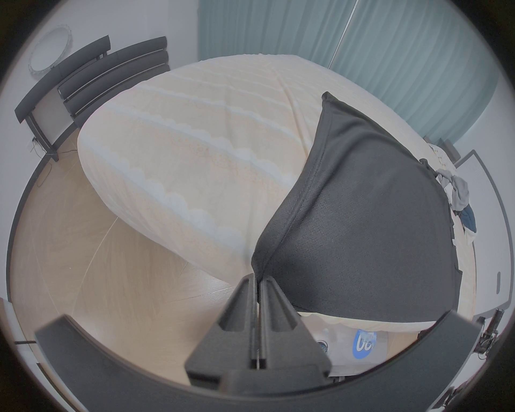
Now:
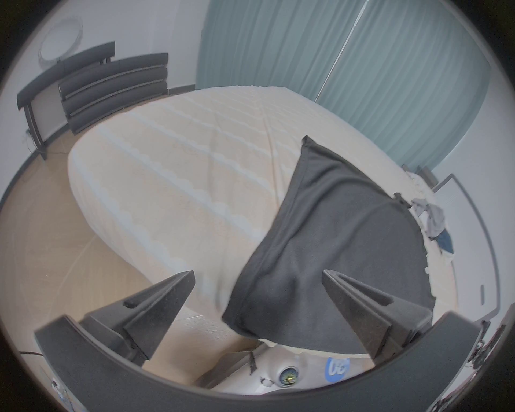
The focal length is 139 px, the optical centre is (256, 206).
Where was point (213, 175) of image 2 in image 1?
[231, 125]
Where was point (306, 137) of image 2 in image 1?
[326, 93]
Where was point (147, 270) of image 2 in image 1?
[163, 230]
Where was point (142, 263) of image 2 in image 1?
[158, 222]
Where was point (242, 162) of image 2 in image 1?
[261, 113]
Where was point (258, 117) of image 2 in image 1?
[272, 77]
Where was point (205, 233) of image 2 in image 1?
[228, 179]
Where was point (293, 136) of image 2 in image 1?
[311, 94]
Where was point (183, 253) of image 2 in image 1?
[203, 202]
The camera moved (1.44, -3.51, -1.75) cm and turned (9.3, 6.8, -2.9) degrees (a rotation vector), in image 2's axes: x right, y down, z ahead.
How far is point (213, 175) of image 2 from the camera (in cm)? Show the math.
Same point in image 1: (231, 125)
Lens distortion: too large to triangulate
Estimated depth ≈ 18.7 cm
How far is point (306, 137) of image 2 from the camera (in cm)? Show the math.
Same point in image 1: (326, 93)
Lens distortion: too large to triangulate
Estimated depth ≈ 34.6 cm
